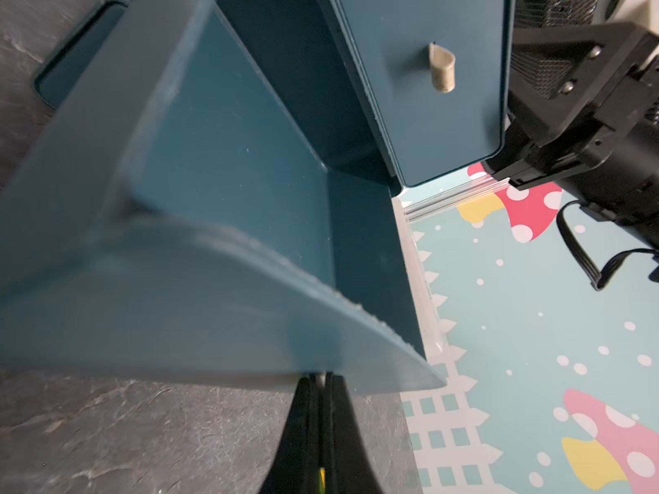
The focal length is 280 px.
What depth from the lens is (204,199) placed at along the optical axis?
0.112 metres

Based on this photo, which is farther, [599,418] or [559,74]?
[599,418]

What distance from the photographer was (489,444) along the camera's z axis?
1.911 ft

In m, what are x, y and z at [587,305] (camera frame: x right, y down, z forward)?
(0.529, 0.113, 0.595)

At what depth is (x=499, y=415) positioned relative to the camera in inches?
23.27

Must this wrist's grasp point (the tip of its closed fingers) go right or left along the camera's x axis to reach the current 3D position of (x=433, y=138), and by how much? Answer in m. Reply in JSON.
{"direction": "right", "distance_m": 0.075}

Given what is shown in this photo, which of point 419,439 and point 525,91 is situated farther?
point 419,439

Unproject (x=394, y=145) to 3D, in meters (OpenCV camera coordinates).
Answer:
(0.044, -0.065, 0.191)

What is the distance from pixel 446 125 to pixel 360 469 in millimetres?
185

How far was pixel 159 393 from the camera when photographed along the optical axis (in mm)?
149

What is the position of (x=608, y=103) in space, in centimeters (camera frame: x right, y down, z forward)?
(16.1, -7.8, 16.5)

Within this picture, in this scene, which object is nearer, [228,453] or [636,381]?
[228,453]

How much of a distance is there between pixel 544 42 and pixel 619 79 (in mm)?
45

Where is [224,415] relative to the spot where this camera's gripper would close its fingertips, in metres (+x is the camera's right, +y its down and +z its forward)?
(-0.066, 0.057, 0.087)

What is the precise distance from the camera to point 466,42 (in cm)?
14.2

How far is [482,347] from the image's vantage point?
646mm

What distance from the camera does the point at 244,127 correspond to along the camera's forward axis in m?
0.154

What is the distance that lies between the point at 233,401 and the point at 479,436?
609mm

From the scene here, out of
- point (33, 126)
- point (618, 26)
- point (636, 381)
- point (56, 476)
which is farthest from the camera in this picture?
point (636, 381)

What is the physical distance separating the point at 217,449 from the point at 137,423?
5.8cm

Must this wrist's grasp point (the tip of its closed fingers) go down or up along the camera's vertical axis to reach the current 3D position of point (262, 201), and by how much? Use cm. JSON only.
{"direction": "up", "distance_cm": 7.2}

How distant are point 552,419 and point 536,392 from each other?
0.149 ft

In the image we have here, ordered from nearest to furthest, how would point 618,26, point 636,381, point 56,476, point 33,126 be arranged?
point 56,476
point 33,126
point 618,26
point 636,381

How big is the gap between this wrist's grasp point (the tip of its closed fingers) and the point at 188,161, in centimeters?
9.7

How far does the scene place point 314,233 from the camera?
21.0 cm

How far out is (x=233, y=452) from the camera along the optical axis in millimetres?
182

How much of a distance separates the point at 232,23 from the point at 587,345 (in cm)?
76.6
